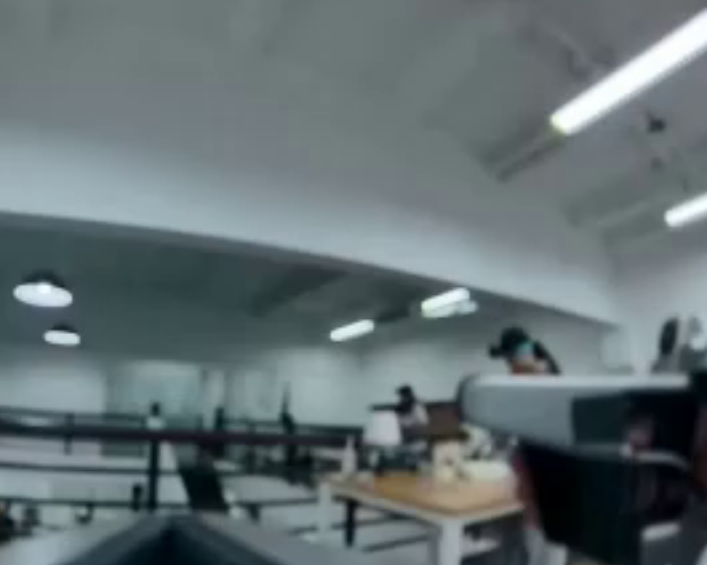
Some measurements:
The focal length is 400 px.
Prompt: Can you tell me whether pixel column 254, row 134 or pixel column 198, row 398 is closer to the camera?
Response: pixel column 254, row 134

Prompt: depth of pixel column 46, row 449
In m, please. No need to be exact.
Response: 4.7

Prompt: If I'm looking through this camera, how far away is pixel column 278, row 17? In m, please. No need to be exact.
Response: 2.7

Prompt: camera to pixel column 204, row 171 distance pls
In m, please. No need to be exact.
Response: 2.4

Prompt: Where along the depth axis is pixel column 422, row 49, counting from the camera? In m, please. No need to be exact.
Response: 3.2

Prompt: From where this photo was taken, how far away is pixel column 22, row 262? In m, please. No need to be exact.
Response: 4.6

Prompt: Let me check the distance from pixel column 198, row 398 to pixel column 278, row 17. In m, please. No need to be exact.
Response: 5.8

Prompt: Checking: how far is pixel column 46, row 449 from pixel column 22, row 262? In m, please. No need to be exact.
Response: 3.2

